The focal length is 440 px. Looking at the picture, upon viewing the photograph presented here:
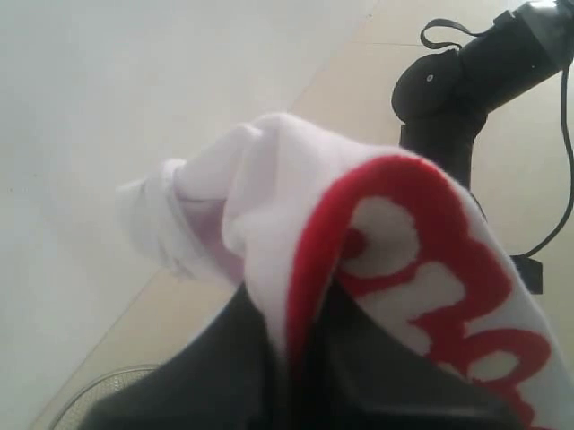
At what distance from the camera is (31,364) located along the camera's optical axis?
601 millimetres

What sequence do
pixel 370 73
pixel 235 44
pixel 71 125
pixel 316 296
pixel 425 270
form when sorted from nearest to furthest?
pixel 316 296 → pixel 425 270 → pixel 71 125 → pixel 235 44 → pixel 370 73

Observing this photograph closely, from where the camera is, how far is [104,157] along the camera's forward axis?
606 mm

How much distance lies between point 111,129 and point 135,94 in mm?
61

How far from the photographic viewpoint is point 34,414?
0.62 m

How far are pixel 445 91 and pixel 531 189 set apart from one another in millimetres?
314

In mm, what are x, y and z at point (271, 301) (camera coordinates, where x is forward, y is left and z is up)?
(97, 3, -23)

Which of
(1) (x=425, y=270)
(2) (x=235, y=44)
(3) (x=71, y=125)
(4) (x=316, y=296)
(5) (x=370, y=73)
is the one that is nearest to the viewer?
(4) (x=316, y=296)

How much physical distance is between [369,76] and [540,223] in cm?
47.6

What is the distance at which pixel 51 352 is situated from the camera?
0.62 metres

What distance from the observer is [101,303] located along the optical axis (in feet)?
2.20

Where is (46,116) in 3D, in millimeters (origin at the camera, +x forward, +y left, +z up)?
(528, 282, 92)

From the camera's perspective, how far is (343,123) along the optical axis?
33.83 inches

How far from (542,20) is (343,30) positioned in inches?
27.41

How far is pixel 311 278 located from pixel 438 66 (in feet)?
1.28

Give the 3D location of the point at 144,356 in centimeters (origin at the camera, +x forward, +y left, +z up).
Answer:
(62.8, 19.7, -22.9)

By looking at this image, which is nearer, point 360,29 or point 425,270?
point 425,270

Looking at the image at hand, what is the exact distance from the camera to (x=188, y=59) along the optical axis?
0.68 m

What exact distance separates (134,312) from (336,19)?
735 millimetres

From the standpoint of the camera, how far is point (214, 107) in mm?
751

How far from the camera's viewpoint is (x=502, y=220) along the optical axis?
62.2 cm

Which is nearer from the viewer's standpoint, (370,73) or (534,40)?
(534,40)

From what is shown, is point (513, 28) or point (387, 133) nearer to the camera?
point (513, 28)
